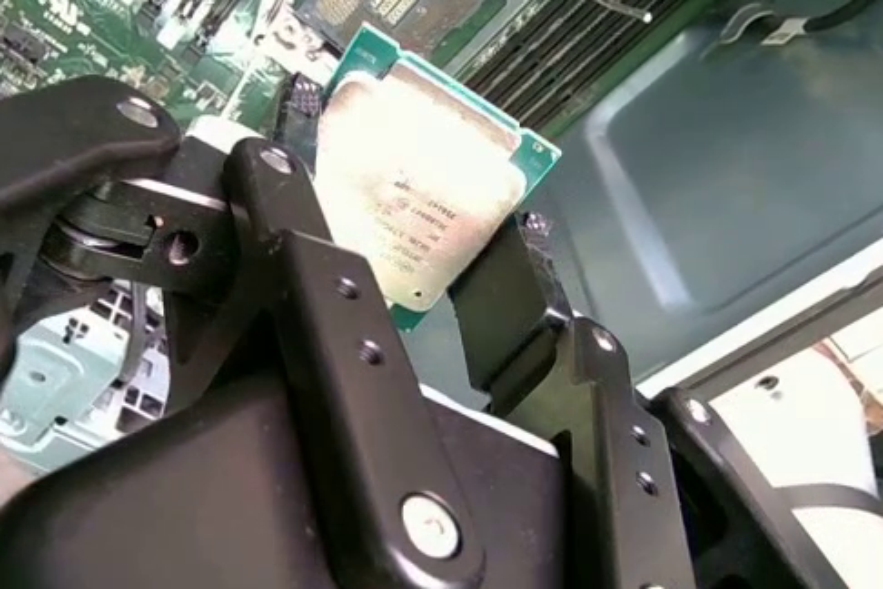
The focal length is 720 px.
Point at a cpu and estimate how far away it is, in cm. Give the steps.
Location: (424, 195)
Edges: (323, 106), (486, 243)
Span in pixels = √((486 − 323)² + (243 − 106)²) = 213 px
True span ≈ 4.5 cm
Distance from the camera = focal length × true span ÷ span in pixels = 720 × 4.5 ÷ 213 = 15.2 cm
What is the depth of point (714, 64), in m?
0.26
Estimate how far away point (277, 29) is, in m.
0.27
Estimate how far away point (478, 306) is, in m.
0.15
